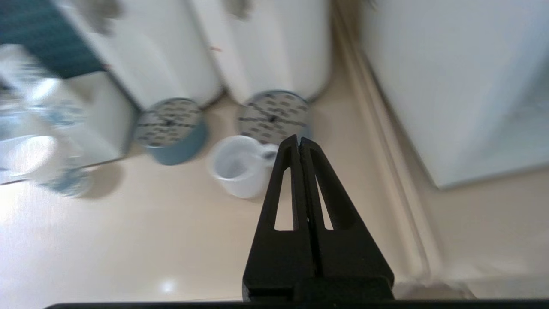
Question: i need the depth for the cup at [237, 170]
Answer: About 41.7 cm from the camera.

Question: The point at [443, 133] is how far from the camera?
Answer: Roughly 31.4 cm from the viewpoint.

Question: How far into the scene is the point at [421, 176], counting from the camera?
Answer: Roughly 39.5 cm from the viewpoint.

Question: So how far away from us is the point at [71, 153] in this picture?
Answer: Around 47.3 cm.

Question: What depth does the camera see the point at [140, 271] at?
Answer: Close to 40.2 cm.

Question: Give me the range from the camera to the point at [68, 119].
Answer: 46.2 cm, roughly.

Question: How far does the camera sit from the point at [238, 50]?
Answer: 42.2 cm from the camera.

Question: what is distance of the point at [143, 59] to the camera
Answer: I'd estimate 45.8 cm.

